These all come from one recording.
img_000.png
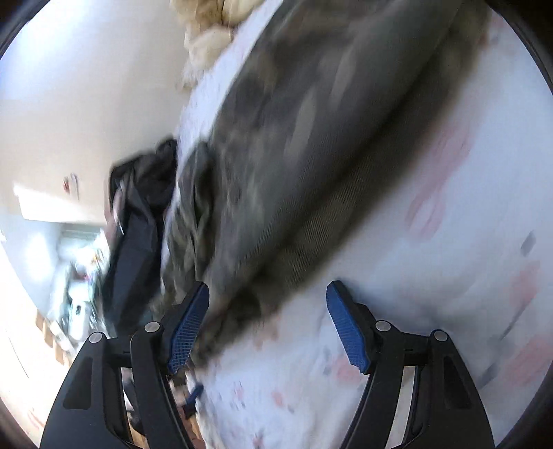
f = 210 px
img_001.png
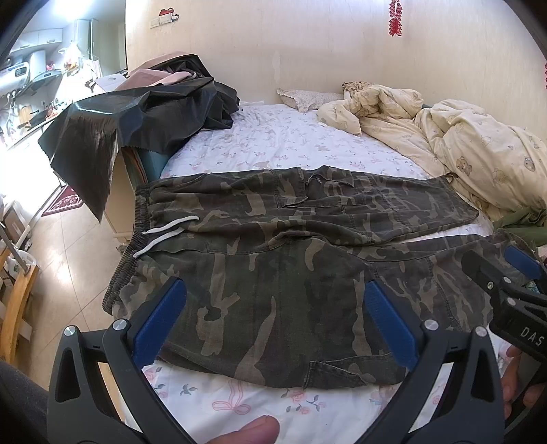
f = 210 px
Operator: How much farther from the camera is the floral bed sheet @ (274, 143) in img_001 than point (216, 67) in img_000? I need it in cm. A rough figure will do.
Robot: 22 cm
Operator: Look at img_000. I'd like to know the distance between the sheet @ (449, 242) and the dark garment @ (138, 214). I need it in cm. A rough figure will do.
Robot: 88 cm
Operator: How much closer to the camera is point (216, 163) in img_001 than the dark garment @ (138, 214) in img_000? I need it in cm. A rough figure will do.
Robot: 13 cm
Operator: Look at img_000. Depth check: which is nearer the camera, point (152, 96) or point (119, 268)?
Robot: point (119, 268)
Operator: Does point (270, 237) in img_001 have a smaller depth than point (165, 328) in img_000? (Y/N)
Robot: N
